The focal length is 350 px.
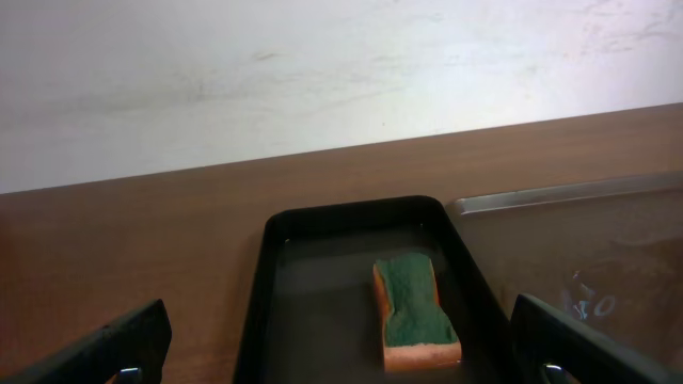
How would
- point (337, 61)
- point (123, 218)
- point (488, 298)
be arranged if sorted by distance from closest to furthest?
point (488, 298)
point (123, 218)
point (337, 61)

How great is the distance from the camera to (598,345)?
0.067 metres

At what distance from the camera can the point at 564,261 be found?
1.092 feet

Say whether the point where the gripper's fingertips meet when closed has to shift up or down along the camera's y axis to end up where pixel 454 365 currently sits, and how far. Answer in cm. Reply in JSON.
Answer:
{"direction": "down", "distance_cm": 9.3}

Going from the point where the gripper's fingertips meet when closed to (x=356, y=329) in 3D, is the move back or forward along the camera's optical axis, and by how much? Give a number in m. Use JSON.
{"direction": "forward", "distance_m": 0.193}

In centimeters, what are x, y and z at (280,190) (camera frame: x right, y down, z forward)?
(-9.3, -0.4, 51.7)

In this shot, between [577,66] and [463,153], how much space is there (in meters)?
0.277

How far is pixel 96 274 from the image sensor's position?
15.20 inches

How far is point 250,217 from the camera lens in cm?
45.9

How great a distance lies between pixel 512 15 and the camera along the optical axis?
55.6 centimetres

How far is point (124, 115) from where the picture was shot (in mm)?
563

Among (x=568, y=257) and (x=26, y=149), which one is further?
(x=26, y=149)

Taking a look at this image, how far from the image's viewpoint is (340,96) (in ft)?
1.929

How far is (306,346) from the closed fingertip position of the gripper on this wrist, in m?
0.206

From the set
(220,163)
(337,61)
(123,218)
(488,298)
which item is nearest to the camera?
(488,298)

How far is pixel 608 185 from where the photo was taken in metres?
0.427

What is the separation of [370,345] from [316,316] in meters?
0.056

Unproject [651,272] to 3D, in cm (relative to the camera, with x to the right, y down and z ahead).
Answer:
(28.0, 7.2, 31.1)

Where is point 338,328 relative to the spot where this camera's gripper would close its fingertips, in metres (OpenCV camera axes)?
(-0.002, 0.080, 0.196)

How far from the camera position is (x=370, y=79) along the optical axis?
0.580 m

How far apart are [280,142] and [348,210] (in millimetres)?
279

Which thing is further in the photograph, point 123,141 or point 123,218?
point 123,141

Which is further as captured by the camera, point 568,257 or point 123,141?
point 123,141

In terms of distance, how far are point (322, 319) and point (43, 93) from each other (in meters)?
0.572

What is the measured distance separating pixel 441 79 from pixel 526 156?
18.9 centimetres

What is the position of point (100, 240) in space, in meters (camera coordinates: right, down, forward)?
(-0.314, 0.062, 0.445)

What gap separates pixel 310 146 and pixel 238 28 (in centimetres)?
21.9
